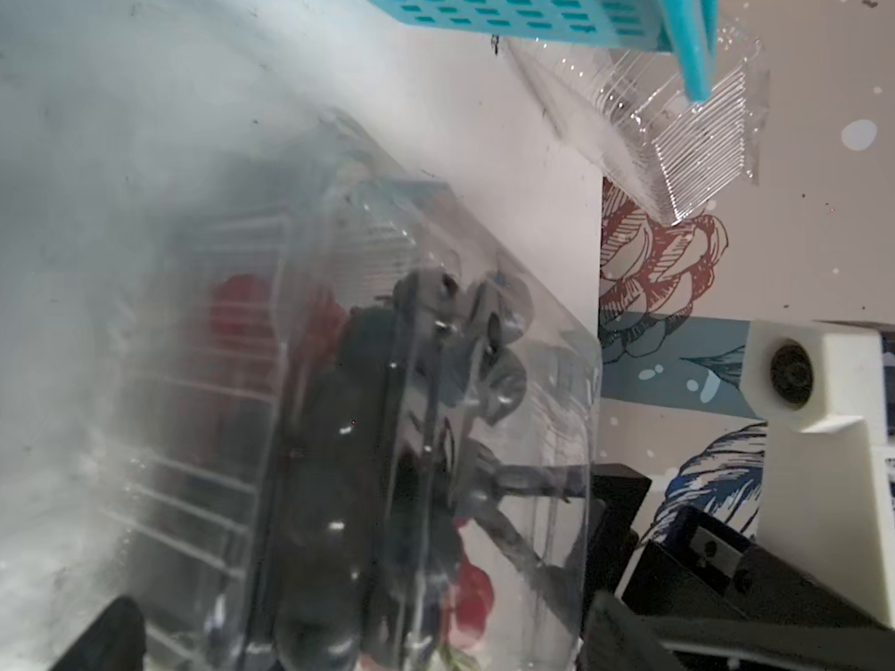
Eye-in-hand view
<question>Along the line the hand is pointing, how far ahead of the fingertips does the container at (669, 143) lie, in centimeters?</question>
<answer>22.7 cm forward.</answer>
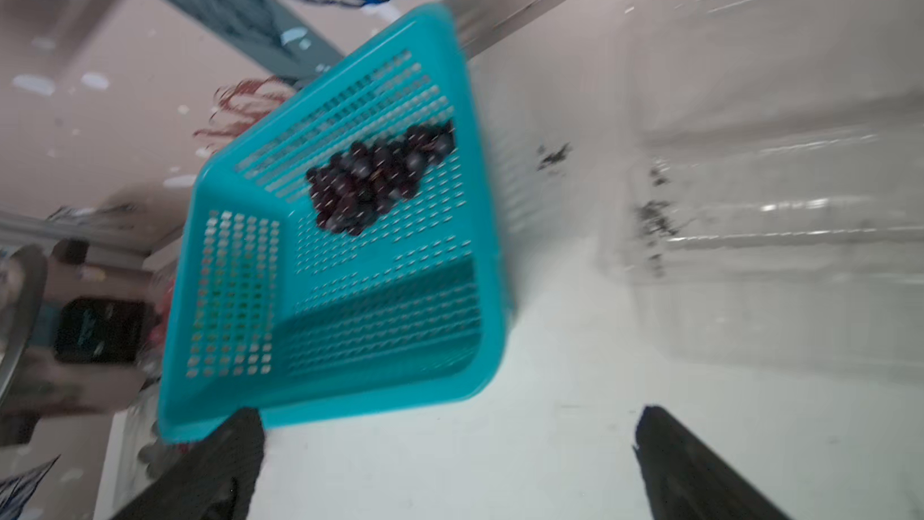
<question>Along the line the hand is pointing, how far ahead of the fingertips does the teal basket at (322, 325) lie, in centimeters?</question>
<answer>24.9 cm forward.</answer>
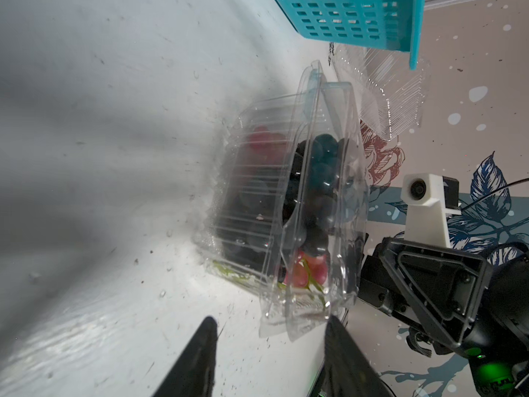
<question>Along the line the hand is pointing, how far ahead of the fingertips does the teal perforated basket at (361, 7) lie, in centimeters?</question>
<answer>14.5 cm forward.</answer>
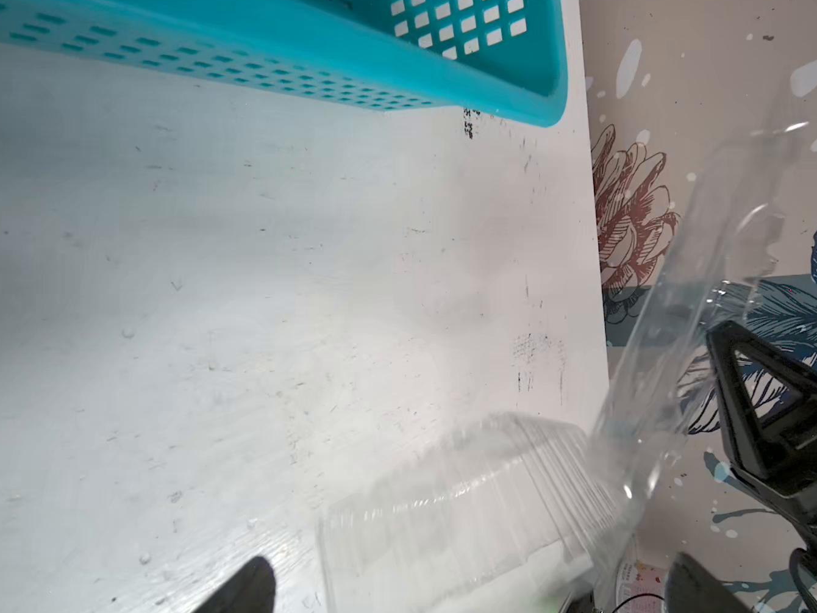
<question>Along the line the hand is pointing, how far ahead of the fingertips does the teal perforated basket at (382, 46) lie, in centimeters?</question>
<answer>7.7 cm forward.</answer>
